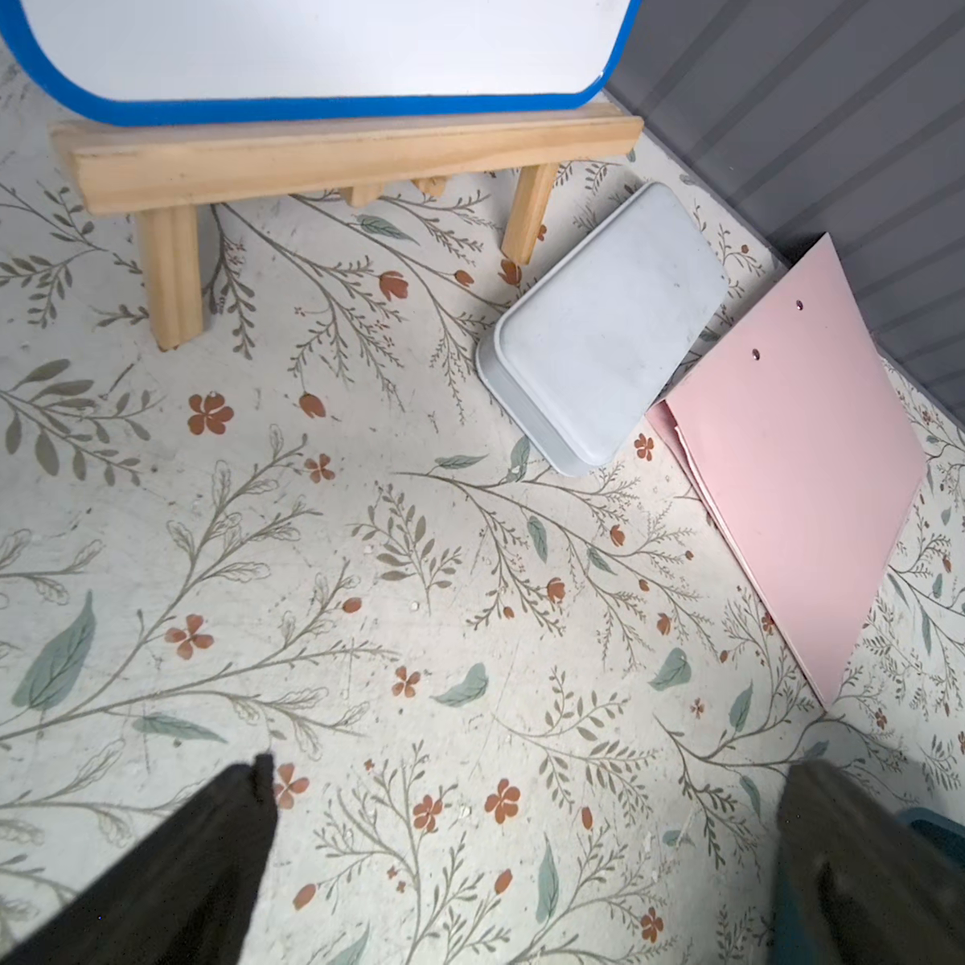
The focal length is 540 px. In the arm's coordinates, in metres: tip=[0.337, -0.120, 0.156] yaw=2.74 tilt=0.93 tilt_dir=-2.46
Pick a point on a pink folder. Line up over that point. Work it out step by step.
Pink folder: at (786, 430)
Spot straight below the gripper: (328, 727)
Error right in the image ≈ 0.305 m
Error up in the image ≈ 0.176 m
Image right, in the arm's axes = (cos(yaw), sin(yaw)) = (cos(2.74), sin(2.74)) = (-0.920, 0.391)
Image up, in the arm's axes = (-sin(yaw), cos(yaw)) = (-0.391, -0.920)
Move = error right · image right + error up · image up = 0.305 · (-0.920, 0.391) + 0.176 · (-0.391, -0.920) = (-0.349, -0.043) m
Goal = tip + move = (0.337, -0.120) + (-0.349, -0.043) = (-0.012, -0.163) m
Distance to move = √((-0.349)² + (-0.043)²) = 0.352 m
Lined up before the move (within 0.02 m)? 0.352 ≥ 0.02, so no
